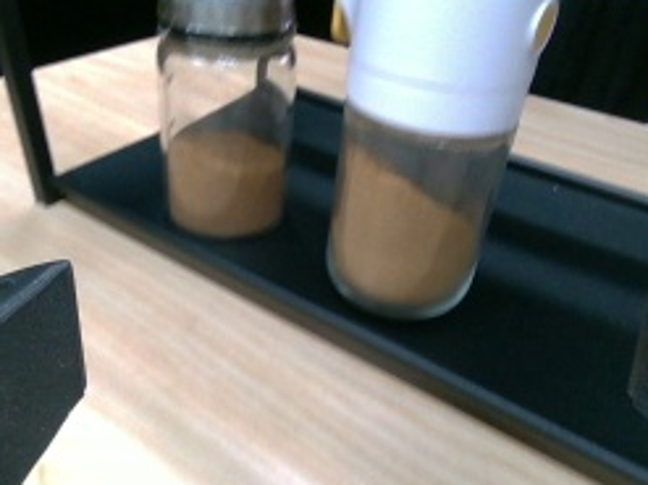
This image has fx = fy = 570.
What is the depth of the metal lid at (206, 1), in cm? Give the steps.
Actual size ~ 4.9 cm
Opposite edges: (158, 1), (292, 1)
Size in pixels = 292 - 158 = 134 px
Distance = focal length * actual size / size in pixels = 570 * 4.9 / 134 = 20.8 cm
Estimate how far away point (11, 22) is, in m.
0.244
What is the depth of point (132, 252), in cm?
26.0
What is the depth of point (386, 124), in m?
0.170
